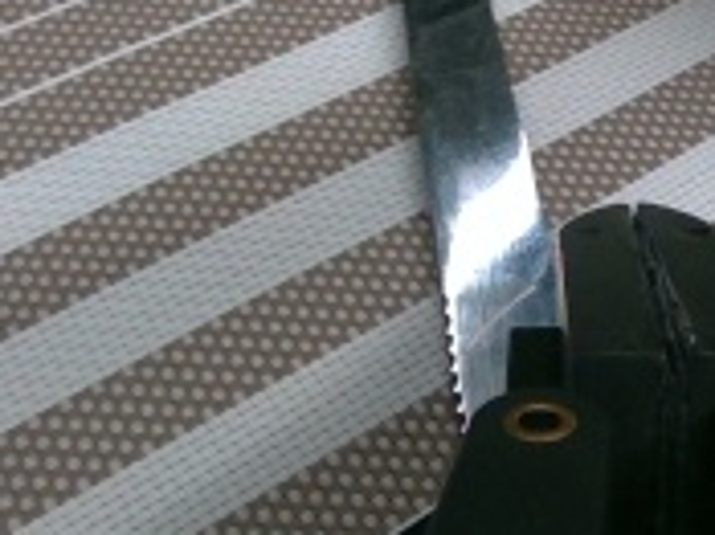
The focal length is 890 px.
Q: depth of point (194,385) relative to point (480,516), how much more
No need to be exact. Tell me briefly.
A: 55 millimetres more distance.
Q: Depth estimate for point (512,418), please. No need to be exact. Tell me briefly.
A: Around 71 millimetres.
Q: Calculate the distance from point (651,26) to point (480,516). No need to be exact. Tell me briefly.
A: My estimate is 96 millimetres.
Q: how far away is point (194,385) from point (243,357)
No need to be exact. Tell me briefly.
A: Looks like 7 millimetres.
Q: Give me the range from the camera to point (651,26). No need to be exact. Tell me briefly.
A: Around 130 millimetres.
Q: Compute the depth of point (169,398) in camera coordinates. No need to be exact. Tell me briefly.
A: I'd estimate 116 millimetres.
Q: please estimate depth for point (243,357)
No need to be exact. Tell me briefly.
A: I'd estimate 117 millimetres.
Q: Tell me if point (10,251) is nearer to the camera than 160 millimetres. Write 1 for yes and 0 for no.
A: 1
